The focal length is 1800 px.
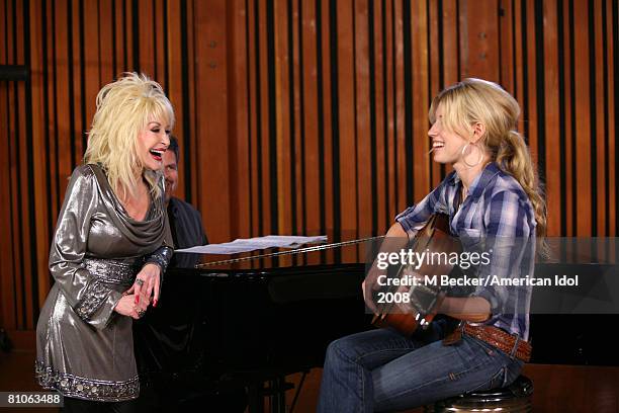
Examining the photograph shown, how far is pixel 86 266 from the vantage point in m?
5.13

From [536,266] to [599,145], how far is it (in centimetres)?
440

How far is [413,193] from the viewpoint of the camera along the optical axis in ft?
37.8

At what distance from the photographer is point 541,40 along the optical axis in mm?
11086

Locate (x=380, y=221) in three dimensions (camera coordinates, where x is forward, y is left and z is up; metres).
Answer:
(11.57, -0.46, -0.09)

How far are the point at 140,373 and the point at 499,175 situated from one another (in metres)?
1.49

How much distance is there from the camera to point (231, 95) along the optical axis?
465 inches

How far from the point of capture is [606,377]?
10.2m

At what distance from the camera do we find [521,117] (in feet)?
36.6

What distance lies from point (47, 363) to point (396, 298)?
1033 millimetres

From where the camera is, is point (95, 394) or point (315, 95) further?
point (315, 95)

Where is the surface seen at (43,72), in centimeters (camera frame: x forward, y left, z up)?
(1195, 176, 89)

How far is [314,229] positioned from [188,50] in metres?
1.43

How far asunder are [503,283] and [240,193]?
23.8 ft

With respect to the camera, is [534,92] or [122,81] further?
[534,92]

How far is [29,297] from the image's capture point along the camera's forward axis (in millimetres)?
12023

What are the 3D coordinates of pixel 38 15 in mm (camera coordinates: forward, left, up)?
(11953, 1794, 1264)

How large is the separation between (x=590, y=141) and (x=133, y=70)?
308 cm

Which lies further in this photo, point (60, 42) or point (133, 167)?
point (60, 42)

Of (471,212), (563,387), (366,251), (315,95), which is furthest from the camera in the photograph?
(315,95)

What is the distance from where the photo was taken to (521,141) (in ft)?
16.3

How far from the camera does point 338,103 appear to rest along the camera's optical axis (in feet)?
38.0

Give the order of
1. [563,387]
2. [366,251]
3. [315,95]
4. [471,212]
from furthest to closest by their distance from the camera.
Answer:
[315,95] → [563,387] → [366,251] → [471,212]
